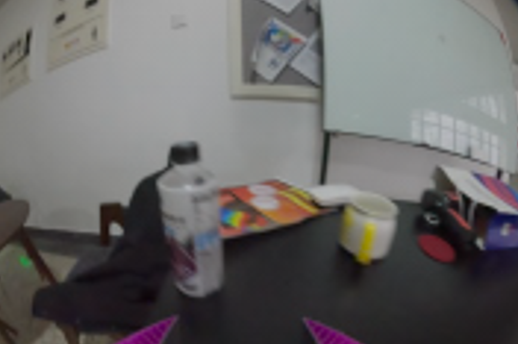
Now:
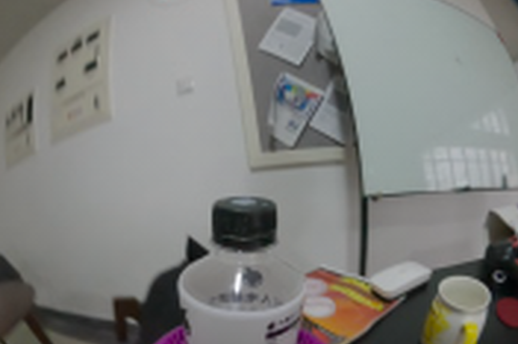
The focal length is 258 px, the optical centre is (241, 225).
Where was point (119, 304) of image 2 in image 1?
[104, 209]
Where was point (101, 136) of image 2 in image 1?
[96, 63]
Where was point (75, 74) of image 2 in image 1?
[75, 9]
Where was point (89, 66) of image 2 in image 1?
[90, 1]
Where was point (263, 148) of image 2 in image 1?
[244, 80]
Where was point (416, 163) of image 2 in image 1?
[376, 112]
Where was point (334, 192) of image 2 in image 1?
[305, 126]
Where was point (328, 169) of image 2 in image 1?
[301, 104]
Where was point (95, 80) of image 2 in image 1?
[95, 14]
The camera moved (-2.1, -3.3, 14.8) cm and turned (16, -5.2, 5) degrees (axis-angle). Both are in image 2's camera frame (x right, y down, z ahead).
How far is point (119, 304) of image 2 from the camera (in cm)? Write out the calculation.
Same point in image 1: (104, 209)
Lens distortion: too large to triangulate
Depth ≈ 84.1 cm
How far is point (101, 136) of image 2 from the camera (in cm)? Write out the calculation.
Same point in image 1: (96, 63)
Lens distortion: too large to triangulate
Depth ≈ 121.6 cm
